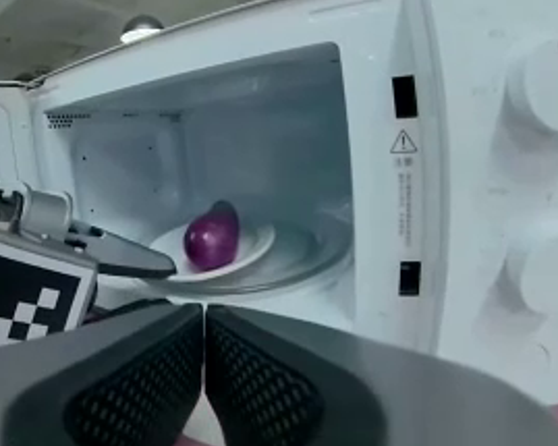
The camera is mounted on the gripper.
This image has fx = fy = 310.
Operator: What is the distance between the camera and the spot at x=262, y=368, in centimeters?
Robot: about 8.6 cm
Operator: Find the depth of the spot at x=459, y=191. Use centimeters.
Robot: about 13.6 cm
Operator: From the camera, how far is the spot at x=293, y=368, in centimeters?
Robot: about 7.8 cm
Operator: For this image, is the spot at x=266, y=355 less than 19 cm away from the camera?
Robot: yes
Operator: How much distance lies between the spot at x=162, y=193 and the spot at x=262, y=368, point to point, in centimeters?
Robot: about 42.1 cm
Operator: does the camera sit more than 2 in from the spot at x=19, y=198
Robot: yes
